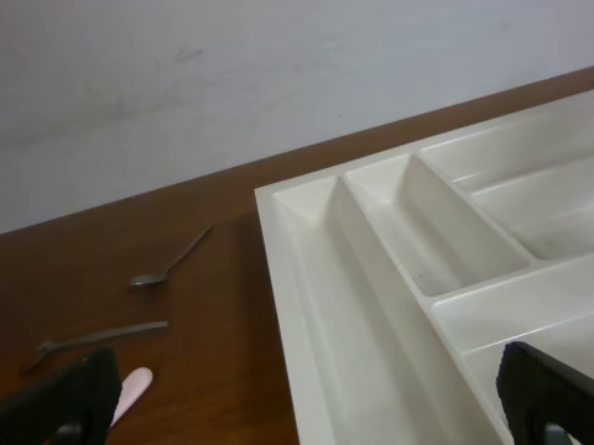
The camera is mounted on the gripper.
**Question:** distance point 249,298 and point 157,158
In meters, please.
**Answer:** 0.326

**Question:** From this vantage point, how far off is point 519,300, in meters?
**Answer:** 0.262

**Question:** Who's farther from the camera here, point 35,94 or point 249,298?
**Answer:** point 35,94

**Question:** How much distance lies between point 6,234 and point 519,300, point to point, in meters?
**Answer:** 0.690

